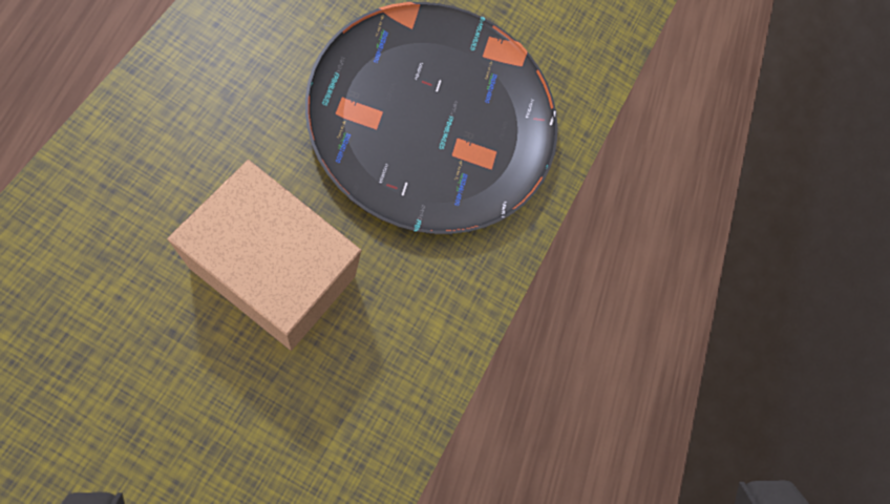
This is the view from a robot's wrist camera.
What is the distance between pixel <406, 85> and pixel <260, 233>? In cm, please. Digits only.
15
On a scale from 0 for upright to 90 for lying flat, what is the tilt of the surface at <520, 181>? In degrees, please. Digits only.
68
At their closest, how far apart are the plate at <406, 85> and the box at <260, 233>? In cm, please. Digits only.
3
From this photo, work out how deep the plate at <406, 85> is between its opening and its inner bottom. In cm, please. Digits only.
1
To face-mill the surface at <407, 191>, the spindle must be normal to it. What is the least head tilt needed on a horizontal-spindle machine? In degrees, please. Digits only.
89
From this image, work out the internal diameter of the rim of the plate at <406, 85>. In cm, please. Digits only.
15
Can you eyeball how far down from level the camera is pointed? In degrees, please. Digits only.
70
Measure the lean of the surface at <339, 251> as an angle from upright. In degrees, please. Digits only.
90
